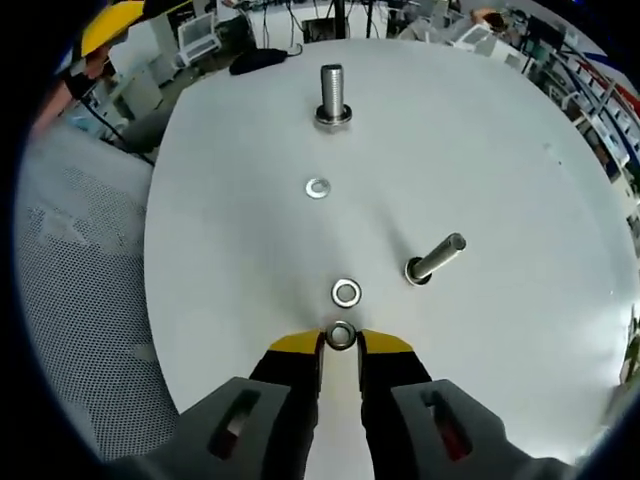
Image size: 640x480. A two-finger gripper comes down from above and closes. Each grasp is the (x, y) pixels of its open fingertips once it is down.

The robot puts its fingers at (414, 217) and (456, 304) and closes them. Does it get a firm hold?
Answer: Yes

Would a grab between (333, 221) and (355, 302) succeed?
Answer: No

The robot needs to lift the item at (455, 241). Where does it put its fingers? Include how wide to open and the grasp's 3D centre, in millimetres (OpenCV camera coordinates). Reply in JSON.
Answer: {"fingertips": [[394, 255], [466, 268]], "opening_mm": 45, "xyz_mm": [54, 13, 107]}

